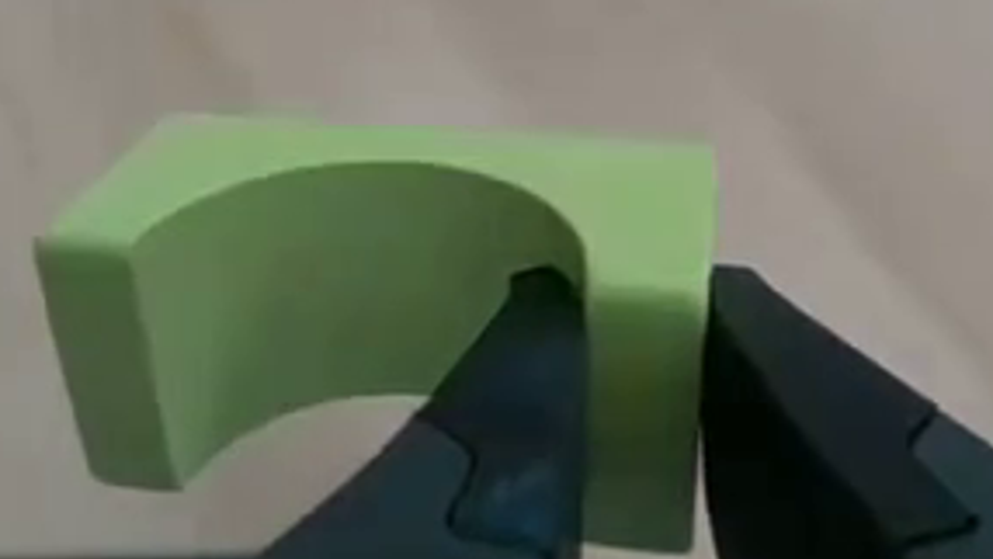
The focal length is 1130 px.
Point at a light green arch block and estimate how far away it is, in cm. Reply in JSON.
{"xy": [366, 321], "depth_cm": 11.8}
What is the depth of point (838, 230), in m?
0.235
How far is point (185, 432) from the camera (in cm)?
11.3
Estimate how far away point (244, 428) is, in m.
0.119
